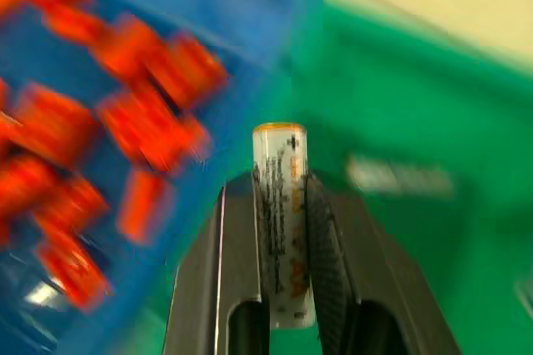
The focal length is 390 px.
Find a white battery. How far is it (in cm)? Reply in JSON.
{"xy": [280, 143], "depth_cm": 9.2}
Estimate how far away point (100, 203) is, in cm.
18.6
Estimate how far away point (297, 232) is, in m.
0.085
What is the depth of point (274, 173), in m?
0.088
